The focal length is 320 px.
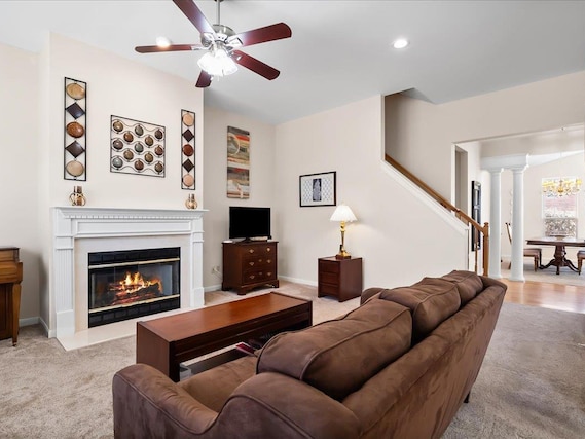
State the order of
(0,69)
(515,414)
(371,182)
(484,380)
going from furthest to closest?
(371,182) > (0,69) > (484,380) > (515,414)

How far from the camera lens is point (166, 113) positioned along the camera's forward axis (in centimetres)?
386

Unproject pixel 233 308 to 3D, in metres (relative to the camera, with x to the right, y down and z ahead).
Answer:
(-0.45, 0.68, 2.43)

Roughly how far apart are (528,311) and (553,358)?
1552 millimetres

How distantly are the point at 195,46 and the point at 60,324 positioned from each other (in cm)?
283

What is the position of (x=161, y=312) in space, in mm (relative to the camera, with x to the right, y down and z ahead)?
(-1573, 1112, 3791)

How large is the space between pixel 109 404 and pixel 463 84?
5097 millimetres

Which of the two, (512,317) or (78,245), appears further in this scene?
(512,317)

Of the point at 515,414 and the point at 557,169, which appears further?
the point at 557,169

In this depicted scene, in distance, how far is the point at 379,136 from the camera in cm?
478

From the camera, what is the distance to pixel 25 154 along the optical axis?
3300mm

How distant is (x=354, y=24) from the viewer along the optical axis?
2.98 m

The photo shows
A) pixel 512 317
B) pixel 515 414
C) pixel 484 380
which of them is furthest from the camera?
pixel 512 317

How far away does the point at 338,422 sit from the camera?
624 mm

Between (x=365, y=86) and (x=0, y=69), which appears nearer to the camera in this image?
(x=0, y=69)

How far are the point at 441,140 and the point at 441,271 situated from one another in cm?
207

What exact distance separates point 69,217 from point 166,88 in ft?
6.19

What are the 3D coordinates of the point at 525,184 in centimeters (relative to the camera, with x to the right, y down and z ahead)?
(653, -98, 931)

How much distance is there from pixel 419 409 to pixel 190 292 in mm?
3567

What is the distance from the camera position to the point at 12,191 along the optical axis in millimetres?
3228

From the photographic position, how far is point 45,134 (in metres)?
3.14

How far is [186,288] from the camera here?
403 centimetres

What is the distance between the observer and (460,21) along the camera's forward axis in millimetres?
2972
